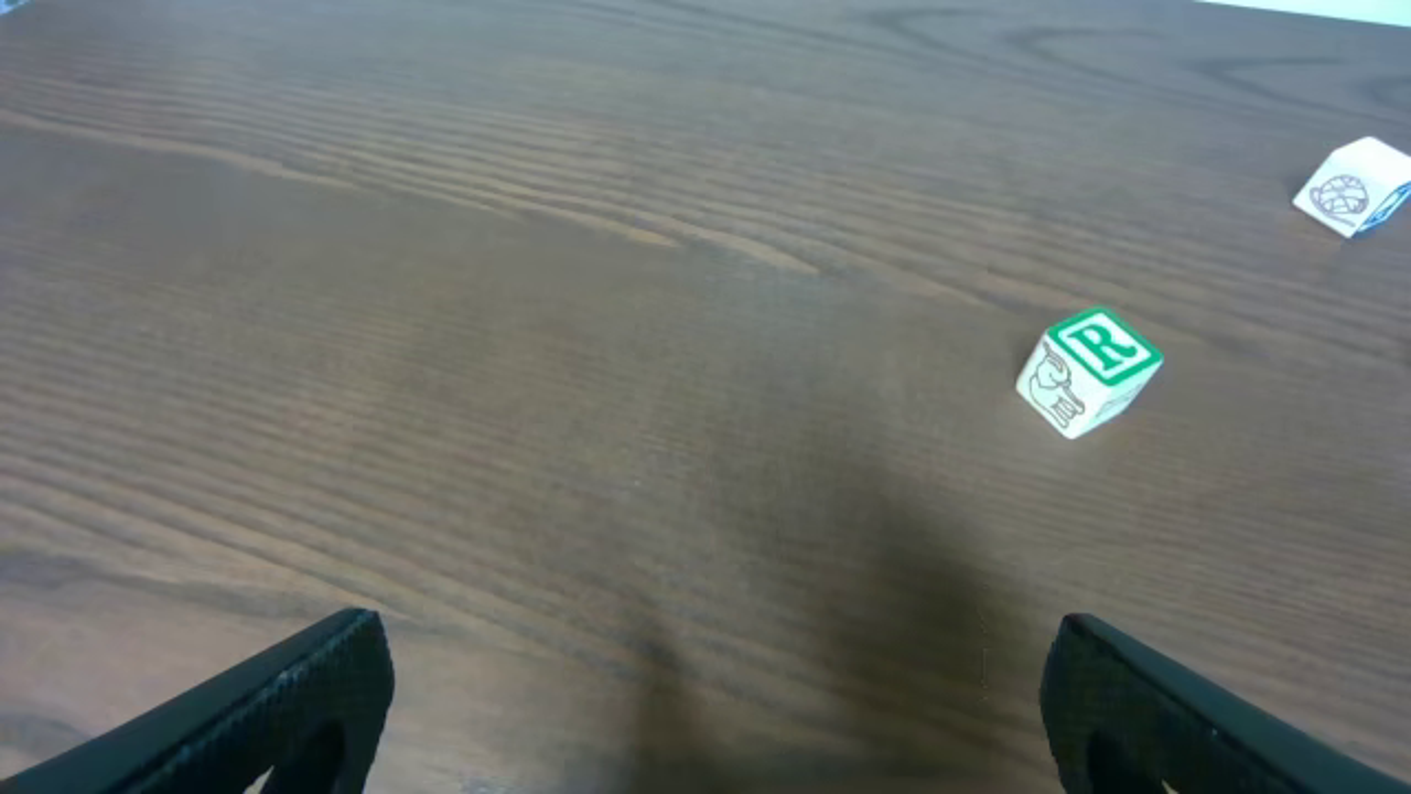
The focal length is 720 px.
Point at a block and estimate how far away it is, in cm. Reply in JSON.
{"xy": [1094, 362], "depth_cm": 23.9}
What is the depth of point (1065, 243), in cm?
32.3
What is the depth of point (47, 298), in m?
0.284
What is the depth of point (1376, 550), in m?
0.232
